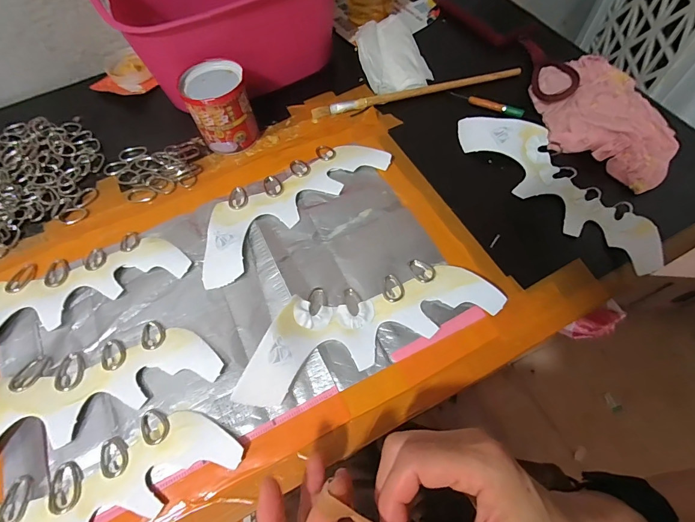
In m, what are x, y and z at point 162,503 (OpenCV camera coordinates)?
(-0.136, 0.177, 0.262)

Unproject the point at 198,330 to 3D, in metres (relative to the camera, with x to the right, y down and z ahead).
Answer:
(-0.134, 0.062, 0.321)

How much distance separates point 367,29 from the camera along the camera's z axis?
1.611 ft

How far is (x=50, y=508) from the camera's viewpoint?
0.261 metres

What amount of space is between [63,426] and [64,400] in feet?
0.068

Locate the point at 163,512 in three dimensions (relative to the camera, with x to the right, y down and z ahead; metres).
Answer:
(-0.134, 0.183, 0.261)

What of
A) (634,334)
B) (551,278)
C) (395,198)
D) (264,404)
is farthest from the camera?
(634,334)

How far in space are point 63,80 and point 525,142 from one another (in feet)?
2.075

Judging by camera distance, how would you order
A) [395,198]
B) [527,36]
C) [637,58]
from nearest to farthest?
[395,198] < [527,36] < [637,58]

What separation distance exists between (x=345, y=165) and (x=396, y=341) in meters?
0.204

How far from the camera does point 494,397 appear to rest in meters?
0.969

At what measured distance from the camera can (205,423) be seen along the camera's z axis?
281 millimetres

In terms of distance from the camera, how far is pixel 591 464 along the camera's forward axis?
0.859 m

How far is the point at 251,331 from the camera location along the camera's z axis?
0.323m

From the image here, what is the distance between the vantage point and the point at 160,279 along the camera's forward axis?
0.346 m

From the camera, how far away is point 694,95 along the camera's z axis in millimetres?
513

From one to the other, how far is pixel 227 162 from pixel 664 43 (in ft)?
2.132

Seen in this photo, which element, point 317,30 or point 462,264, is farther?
point 317,30

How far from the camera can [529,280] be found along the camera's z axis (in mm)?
341

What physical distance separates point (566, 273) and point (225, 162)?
0.382 m

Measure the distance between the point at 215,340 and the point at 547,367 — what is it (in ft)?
3.196

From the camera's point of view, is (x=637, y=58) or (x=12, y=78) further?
(x=637, y=58)

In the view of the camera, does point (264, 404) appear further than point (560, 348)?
No
